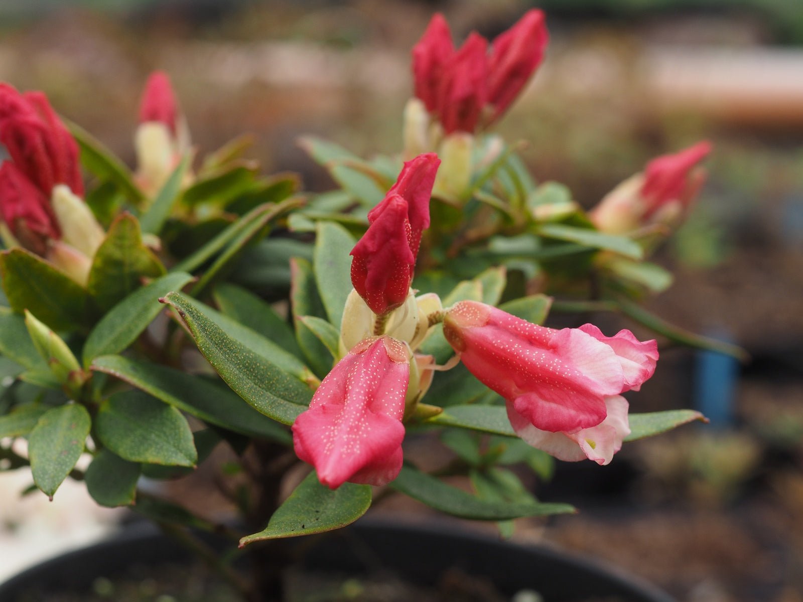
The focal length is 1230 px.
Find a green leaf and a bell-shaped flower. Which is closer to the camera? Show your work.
Green leaf: pixel (194, 396), depth ≈ 22.6 cm
Bell-shaped flower: pixel (548, 365), depth ≈ 19.7 cm
Comparison: 19.7 < 22.6
Closer: bell-shaped flower
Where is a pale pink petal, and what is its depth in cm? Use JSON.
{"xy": [630, 355], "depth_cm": 19.8}
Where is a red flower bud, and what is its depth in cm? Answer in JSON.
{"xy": [357, 417], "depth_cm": 18.7}
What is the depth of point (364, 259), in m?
0.196
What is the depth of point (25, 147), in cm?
24.1
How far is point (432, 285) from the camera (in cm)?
26.1
